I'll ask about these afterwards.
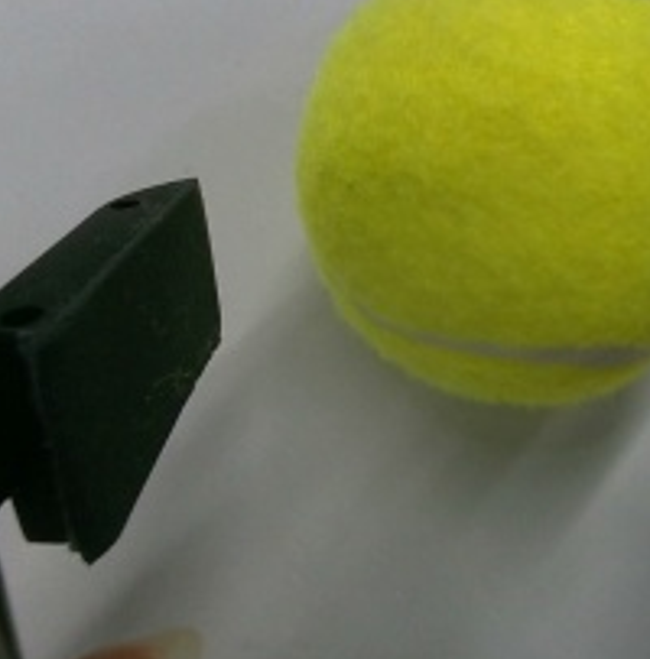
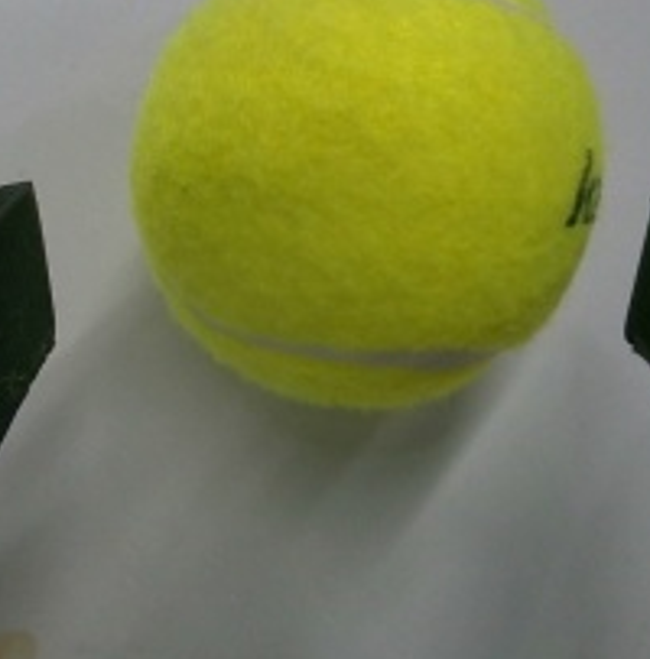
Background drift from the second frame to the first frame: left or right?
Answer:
right
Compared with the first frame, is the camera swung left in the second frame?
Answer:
no
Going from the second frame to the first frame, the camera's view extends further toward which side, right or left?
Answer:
left
